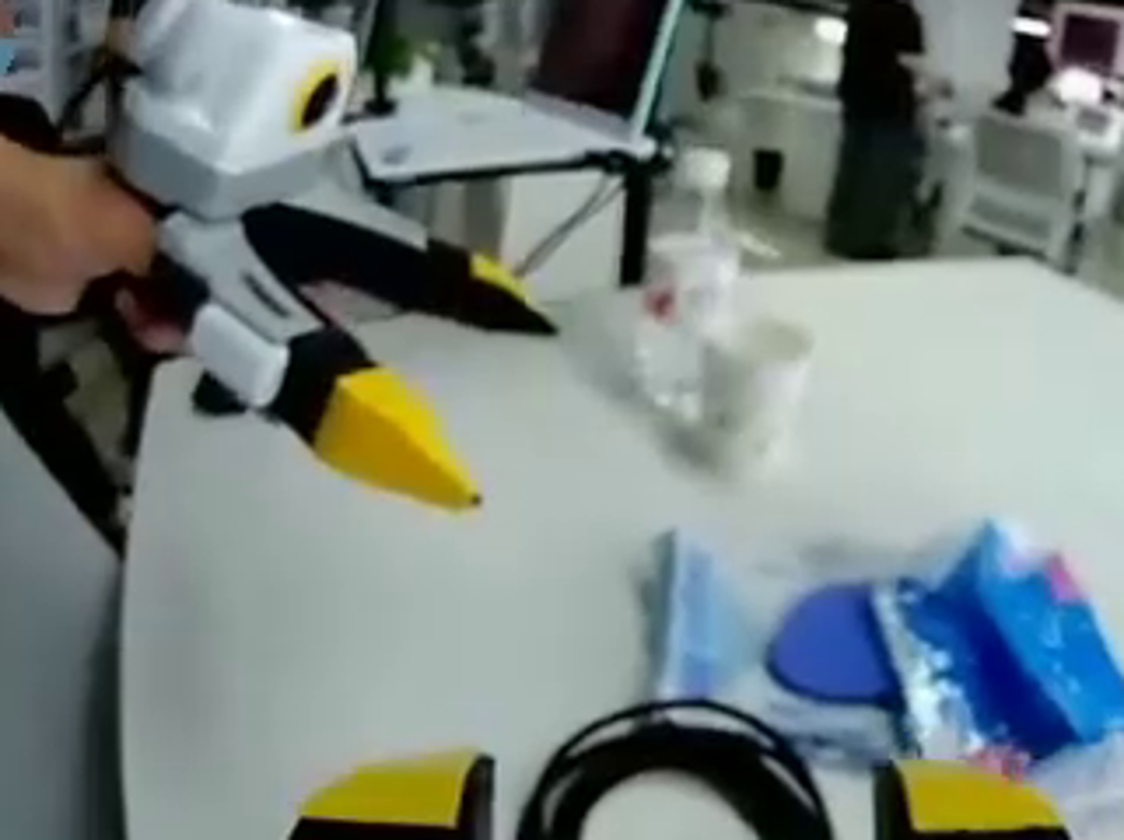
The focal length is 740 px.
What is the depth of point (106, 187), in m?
0.185
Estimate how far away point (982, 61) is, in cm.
476.4
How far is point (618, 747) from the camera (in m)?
0.260
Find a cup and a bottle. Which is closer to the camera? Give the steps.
Cup: at (744, 372), depth ≈ 41.3 cm
Bottle: at (688, 292), depth ≈ 47.5 cm
Comparison: 41.3 < 47.5
Closer: cup
